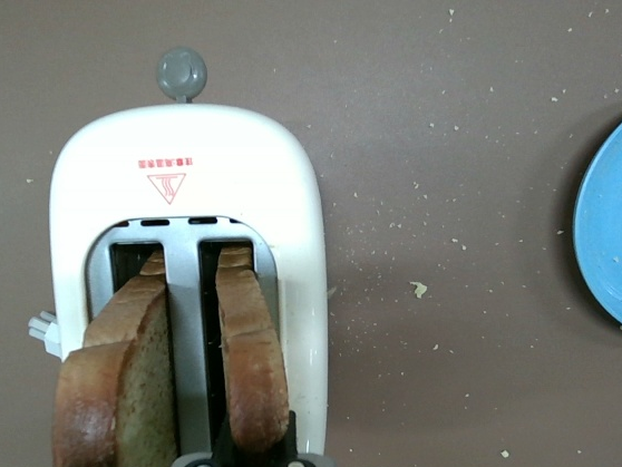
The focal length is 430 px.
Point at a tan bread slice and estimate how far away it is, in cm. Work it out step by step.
Position in the image: (256, 389)
Opposite edges: (223, 351), (279, 346)
Size in pixels = sqrt((279 - 223)^2 + (351 - 346)^2) = 56 px
Actual size ≈ 1.8 cm
Distance from the camera = focal length * actual size / size in pixels = 430 * 1.8 / 56 = 13.8 cm
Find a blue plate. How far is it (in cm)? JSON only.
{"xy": [606, 222], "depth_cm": 33.3}
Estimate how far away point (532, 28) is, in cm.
31.8
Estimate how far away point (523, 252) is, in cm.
34.5
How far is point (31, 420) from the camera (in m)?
0.383
